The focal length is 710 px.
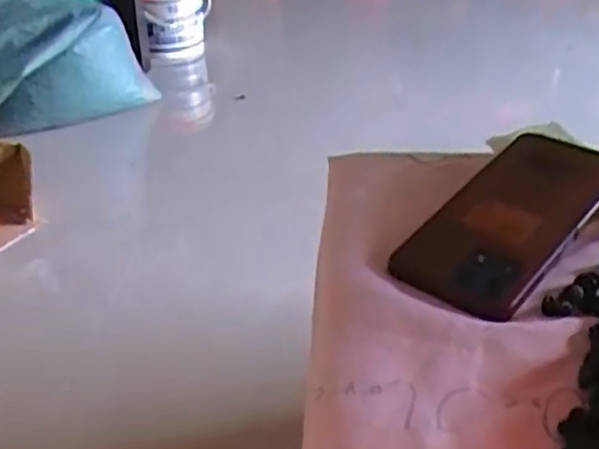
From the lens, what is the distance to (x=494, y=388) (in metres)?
0.320

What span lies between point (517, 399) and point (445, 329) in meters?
0.049

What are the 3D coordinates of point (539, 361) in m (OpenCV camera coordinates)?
(0.113, 0.065, 0.334)

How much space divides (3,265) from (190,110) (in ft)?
1.462

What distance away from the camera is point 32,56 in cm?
99.3

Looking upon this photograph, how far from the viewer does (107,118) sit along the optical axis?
1.188m

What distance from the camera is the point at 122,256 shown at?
133.9 cm

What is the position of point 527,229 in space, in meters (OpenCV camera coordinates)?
(0.125, 0.003, 0.390)

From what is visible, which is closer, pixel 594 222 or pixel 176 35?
pixel 594 222

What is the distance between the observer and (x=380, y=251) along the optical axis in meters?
0.394

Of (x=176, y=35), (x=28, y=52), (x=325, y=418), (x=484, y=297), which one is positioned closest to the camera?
(x=325, y=418)

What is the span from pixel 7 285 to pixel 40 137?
9.98 inches

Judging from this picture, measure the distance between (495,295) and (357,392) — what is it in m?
0.095

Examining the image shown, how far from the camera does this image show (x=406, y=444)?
29.4cm

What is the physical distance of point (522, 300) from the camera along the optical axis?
1.200ft

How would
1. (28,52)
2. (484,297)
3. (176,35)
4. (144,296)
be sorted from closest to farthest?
(484,297) < (28,52) < (176,35) < (144,296)

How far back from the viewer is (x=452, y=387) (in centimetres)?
31.9

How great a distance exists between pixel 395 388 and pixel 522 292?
0.093 m

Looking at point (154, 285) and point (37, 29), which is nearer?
point (37, 29)

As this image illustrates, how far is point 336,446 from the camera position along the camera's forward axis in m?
0.293

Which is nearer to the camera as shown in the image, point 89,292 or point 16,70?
point 16,70

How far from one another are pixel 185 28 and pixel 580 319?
98.7 centimetres

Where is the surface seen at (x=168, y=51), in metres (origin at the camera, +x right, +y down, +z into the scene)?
(-0.237, -0.313, 1.281)
